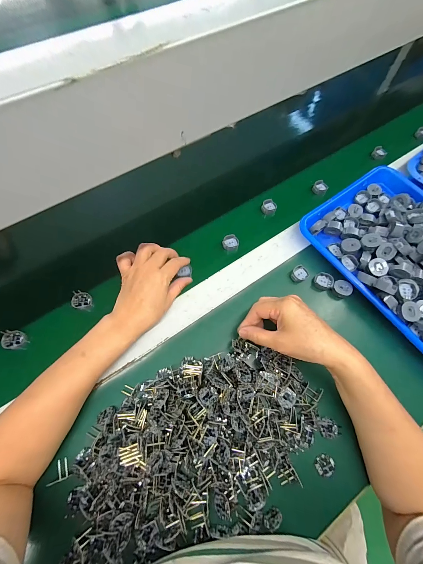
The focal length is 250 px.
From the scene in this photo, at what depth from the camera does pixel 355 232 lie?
41.8cm

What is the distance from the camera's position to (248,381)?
1.036ft

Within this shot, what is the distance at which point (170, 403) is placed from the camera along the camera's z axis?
0.321 m

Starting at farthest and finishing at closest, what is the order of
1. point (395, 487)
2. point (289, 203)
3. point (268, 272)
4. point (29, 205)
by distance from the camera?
point (289, 203), point (268, 272), point (395, 487), point (29, 205)

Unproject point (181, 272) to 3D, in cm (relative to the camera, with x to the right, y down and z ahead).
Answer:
(-5.1, -1.7, 41.2)

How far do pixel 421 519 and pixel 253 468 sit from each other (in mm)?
172

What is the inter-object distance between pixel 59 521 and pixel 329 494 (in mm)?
400

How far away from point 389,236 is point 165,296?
0.370 m

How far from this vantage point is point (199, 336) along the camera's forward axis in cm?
37.2

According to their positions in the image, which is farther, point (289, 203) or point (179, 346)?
point (289, 203)

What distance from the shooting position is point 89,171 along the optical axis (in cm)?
16.0

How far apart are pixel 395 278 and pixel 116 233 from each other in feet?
2.529

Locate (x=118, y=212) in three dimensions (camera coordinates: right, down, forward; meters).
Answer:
(-0.305, -0.228, 0.807)

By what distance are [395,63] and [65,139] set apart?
4.675 feet

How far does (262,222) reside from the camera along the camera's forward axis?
47.9 centimetres

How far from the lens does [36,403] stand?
270 millimetres

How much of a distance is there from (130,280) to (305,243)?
30.0 cm

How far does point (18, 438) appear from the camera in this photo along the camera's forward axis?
0.823 feet

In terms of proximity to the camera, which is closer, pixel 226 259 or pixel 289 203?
pixel 226 259

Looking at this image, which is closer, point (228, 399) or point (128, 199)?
point (228, 399)

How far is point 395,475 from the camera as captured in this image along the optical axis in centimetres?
27.7

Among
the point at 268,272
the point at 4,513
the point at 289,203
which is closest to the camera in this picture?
the point at 4,513

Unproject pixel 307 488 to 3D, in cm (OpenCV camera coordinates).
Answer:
(12.5, 26.8, 31.9)
